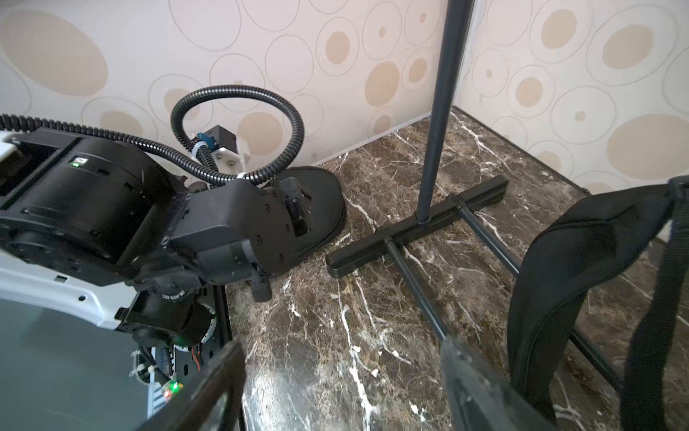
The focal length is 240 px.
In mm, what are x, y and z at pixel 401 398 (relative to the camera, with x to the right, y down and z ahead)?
(79, 233, 326)

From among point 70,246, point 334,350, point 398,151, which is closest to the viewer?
point 70,246

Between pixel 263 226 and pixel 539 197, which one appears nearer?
pixel 263 226

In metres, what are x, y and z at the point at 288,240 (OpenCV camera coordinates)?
(-0.046, 0.020, 0.201)

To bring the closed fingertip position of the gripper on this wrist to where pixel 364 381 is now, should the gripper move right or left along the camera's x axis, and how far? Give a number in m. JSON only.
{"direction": "right", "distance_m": 0.030}

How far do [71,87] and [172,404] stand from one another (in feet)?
1.81

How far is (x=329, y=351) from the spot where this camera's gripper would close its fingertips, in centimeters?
31.3

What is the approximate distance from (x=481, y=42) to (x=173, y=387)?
89.3cm

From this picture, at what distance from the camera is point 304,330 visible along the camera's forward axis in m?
0.39

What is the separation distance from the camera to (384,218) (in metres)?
0.50

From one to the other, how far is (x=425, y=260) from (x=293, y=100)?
1.420 ft

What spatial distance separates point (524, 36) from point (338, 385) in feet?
2.33

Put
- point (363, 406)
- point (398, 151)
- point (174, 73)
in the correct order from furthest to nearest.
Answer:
point (398, 151) → point (174, 73) → point (363, 406)

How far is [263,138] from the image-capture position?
580 mm

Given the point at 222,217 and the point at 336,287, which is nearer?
the point at 222,217

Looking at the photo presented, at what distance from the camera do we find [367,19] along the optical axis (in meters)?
0.51

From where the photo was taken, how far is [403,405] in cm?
32.2

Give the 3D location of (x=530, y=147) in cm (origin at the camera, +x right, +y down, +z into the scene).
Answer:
(45.1, -14.9, 57.8)

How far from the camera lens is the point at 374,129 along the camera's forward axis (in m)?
0.72

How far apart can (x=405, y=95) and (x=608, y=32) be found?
393mm

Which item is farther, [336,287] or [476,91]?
[476,91]

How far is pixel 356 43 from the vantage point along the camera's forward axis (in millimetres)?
535

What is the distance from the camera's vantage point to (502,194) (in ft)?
1.58

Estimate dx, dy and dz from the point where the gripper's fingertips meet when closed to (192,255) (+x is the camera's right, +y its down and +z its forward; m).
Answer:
(-0.109, -0.023, 0.077)

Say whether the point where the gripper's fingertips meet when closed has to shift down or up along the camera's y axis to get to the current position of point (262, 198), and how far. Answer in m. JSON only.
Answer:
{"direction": "up", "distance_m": 0.061}

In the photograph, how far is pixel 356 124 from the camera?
0.68 metres

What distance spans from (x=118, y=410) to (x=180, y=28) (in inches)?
22.13
